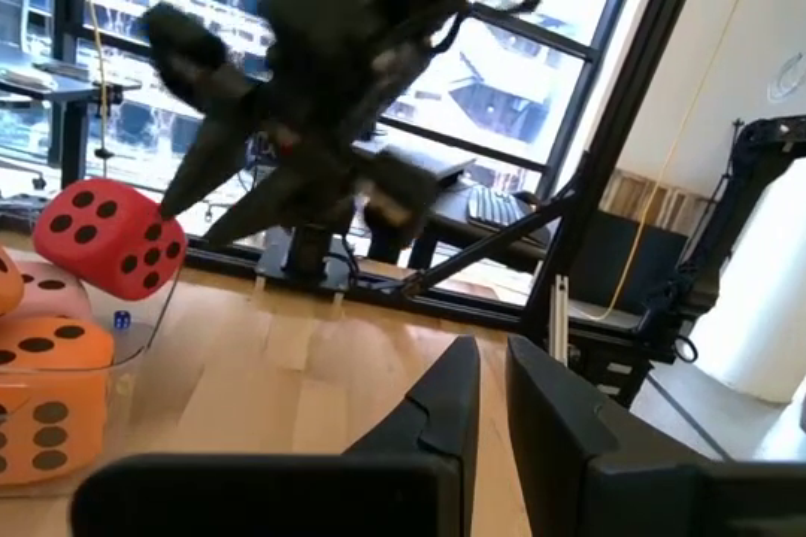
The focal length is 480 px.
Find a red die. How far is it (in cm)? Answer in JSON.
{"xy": [105, 237], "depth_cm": 38.5}
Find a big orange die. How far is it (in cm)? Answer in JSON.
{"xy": [33, 358], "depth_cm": 30.1}
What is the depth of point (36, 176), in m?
2.678
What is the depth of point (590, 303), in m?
3.481
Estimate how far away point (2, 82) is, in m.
1.523
